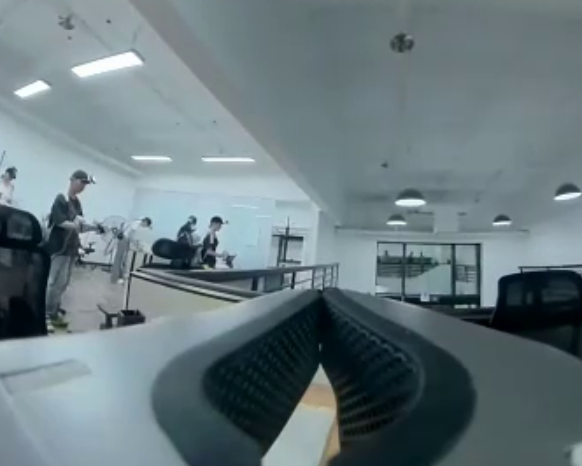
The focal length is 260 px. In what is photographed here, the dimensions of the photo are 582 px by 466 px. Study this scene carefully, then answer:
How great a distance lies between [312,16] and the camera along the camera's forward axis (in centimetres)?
215.5

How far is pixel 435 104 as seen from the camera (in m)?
3.27

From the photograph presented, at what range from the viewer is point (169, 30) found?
3.363ft

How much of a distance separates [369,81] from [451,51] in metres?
1.17

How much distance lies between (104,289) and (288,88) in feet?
15.41

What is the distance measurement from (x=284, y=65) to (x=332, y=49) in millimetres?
999

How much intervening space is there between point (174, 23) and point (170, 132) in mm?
5307

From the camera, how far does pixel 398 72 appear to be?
2.79m

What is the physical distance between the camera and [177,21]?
963 mm

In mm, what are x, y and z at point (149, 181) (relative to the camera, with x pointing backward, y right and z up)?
(-6436, -3657, 1180)

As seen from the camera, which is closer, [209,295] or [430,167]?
[209,295]

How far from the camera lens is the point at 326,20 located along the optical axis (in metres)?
2.17

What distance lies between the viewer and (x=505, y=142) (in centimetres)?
387.8

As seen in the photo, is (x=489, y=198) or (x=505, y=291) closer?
(x=505, y=291)

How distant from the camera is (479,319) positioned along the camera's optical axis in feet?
2.39

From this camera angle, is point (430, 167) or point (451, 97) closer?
point (451, 97)

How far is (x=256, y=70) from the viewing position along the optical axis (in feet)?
5.54

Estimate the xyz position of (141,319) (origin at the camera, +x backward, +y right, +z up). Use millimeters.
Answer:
(-990, -572, -352)

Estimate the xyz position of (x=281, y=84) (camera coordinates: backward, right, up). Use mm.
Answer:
(-2104, -111, 1301)

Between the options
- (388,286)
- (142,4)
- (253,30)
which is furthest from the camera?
(388,286)

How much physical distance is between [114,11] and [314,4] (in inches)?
99.66

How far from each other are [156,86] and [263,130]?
3.20 meters

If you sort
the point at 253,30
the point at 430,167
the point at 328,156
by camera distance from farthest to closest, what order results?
the point at 430,167 > the point at 328,156 > the point at 253,30
